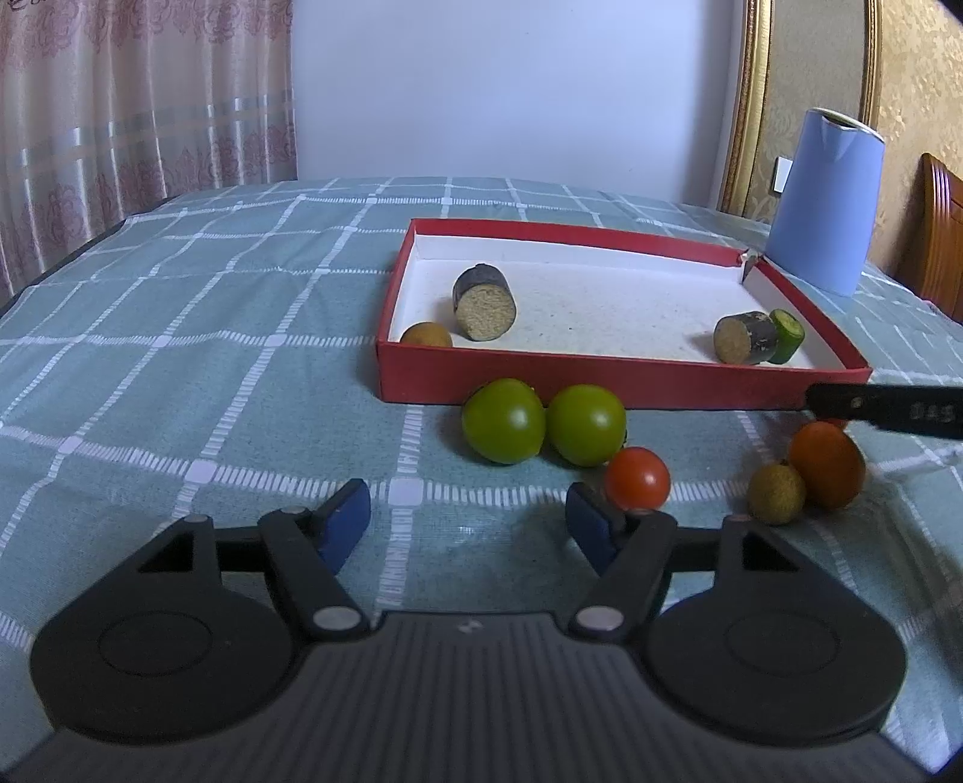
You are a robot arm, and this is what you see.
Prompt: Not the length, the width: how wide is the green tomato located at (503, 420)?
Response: 3.3 cm

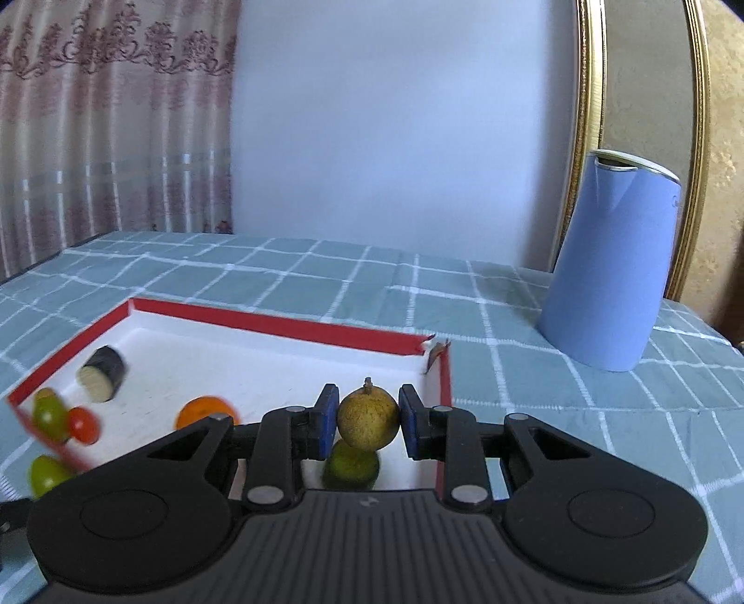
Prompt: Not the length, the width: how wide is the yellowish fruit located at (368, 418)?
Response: 2.4 cm

